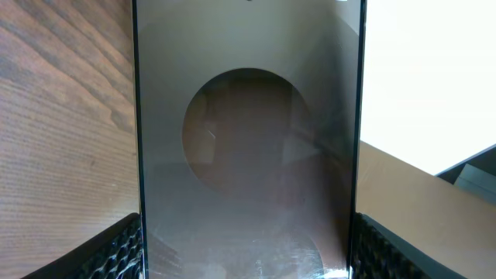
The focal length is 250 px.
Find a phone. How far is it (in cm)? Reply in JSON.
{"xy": [249, 64], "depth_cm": 8.3}
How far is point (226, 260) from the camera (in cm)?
9.3
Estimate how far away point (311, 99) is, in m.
0.086
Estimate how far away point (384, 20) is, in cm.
41.3
